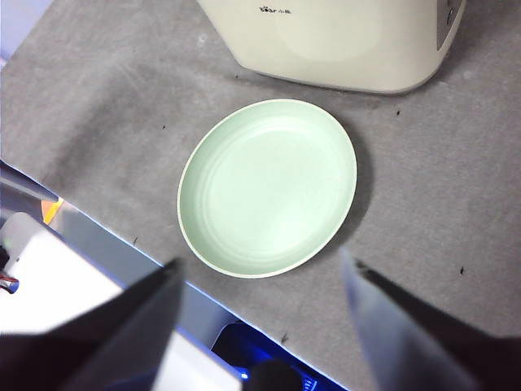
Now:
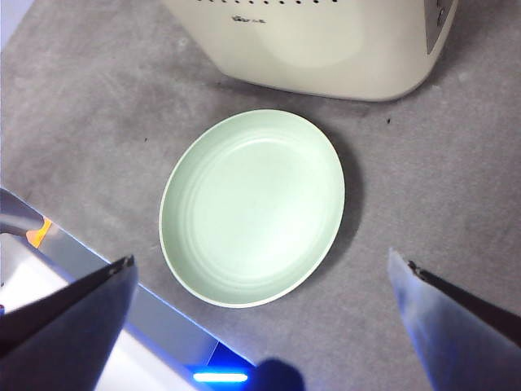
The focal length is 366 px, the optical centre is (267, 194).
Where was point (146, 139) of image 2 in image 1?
[164, 127]
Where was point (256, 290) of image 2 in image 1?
[269, 264]
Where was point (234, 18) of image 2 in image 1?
[261, 8]
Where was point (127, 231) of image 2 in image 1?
[143, 212]
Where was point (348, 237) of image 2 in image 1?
[357, 217]
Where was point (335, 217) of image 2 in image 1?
[346, 200]
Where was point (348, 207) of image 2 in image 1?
[358, 190]
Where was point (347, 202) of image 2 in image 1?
[358, 185]
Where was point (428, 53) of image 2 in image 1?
[438, 49]
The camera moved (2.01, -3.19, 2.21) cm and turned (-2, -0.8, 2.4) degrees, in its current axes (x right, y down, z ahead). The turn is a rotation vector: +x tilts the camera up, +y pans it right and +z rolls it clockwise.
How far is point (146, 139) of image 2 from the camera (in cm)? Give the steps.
In image 1: (164, 127)
Lens distortion: small
Without the rotation = (164, 127) rotated by (2, 0.8, -2.4) degrees = (166, 118)
Parallax in y = 118 - 139 = -21 px
Pixels from centre = 118 - 194 = -76 px
Depth = (focal length * move down - pixels from centre * move ahead) / parallax = (366 * (-3.19) - (-76) * 2.21) / (-21) = (-1167.54 - (-167.96)) / (-21) = -999.58 / (-21) = 47.6 cm
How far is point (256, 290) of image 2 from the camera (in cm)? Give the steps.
In image 1: (269, 264)
Lens distortion: small
Without the rotation = (269, 264) rotated by (2, 0.8, -2.4) degrees = (277, 251)
Parallax in y = 251 - 290 = -39 px
Pixels from centre = 251 - 194 = 57 px
Depth = (focal length * move down - pixels from centre * move ahead) / parallax = (366 * (-3.19) - 57 * 2.21) / (-39) = (-1167.54 - 125.97) / (-39) = -1293.51 / (-39) = 33.2 cm
